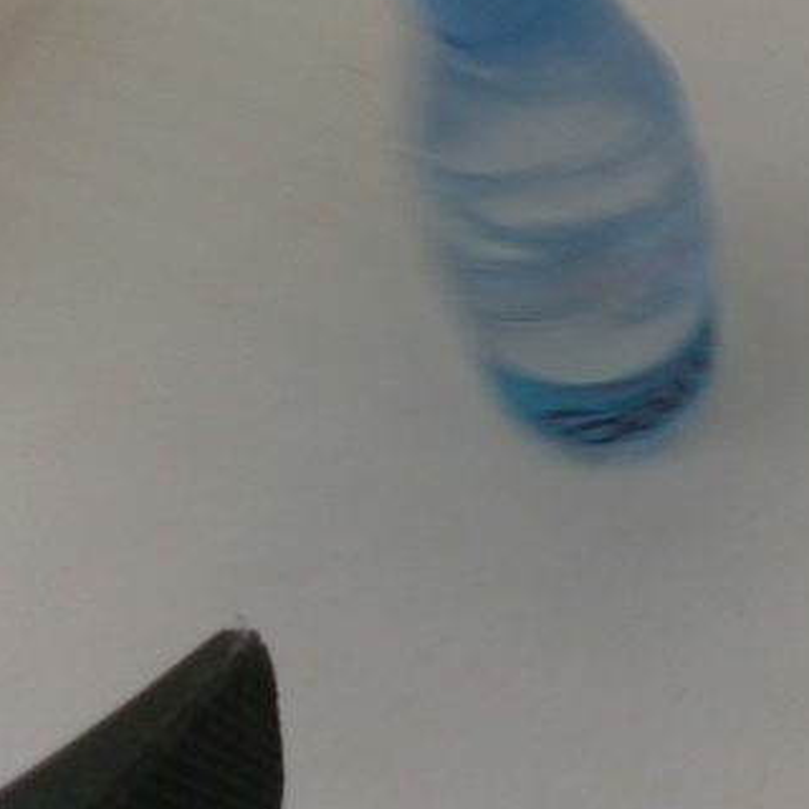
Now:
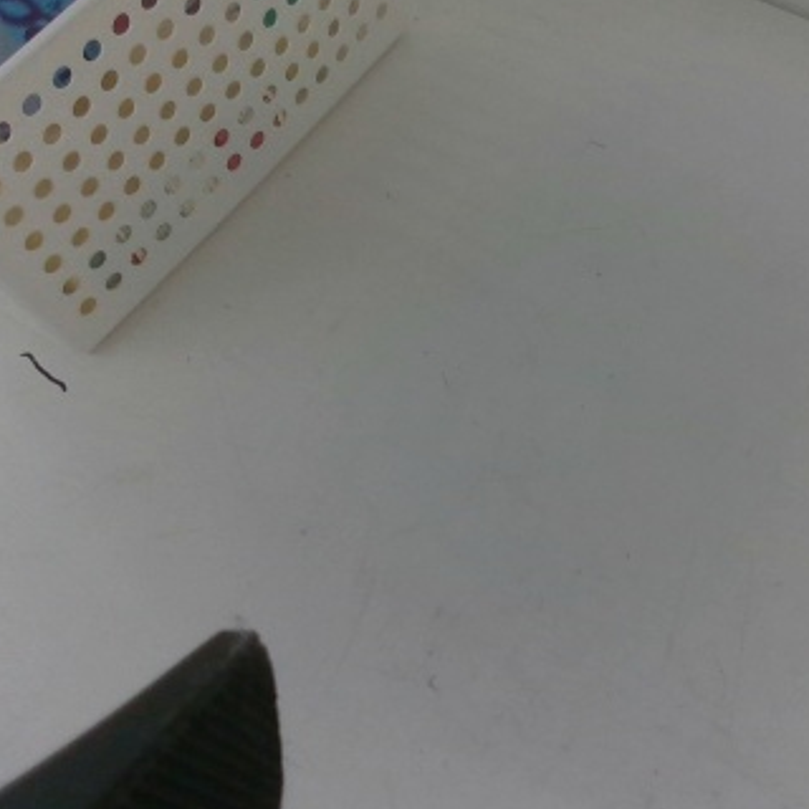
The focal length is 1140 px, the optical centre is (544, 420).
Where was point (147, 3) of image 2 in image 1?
out of view
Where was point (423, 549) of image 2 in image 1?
hidden
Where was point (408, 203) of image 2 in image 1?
[111, 176]
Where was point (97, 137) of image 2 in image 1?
out of view
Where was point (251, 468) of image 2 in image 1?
out of view
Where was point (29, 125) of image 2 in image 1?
out of view
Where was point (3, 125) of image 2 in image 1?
out of view
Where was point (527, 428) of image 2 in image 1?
[292, 493]
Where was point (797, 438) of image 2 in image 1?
[676, 468]
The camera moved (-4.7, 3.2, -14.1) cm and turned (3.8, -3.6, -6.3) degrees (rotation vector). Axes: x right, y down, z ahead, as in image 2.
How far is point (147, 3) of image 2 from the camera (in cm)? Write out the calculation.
In image 1: out of view, so can't triangulate
Estimated depth ≈ 43.4 cm
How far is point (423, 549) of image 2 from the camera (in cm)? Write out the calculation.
In image 1: hidden, so can't triangulate
Estimated depth ≈ 44.4 cm
